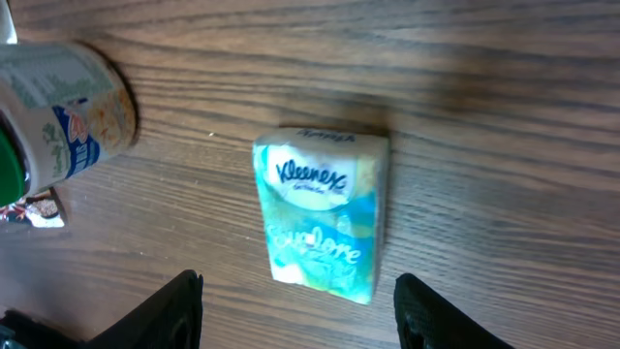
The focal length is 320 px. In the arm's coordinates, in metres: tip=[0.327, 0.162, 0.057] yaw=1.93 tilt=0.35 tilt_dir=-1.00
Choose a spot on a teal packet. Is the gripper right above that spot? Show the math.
Teal packet: pixel (320, 166)
Going straight down, the gripper lands at: (338, 218)
Error right in the image ≈ -0.009 m
Error up in the image ≈ 0.021 m
Image right, in the arm's axes = (cos(yaw), sin(yaw)) = (cos(1.93), sin(1.93)) = (-0.352, 0.936)
Image up, in the arm's axes = (-sin(yaw), cos(yaw)) = (-0.936, -0.352)
Move = error right × image right + error up × image up = -0.009 × (-0.352, 0.936) + 0.021 × (-0.936, -0.352) = (-0.016, -0.016) m
Target = tip + move = (0.327, 0.162) + (-0.016, -0.016) = (0.311, 0.146) m
Distance to move = √((-0.016)² + (-0.016)²) = 0.023 m
Lined up (within 0.02 m)? 0.023 ≥ 0.02, so no
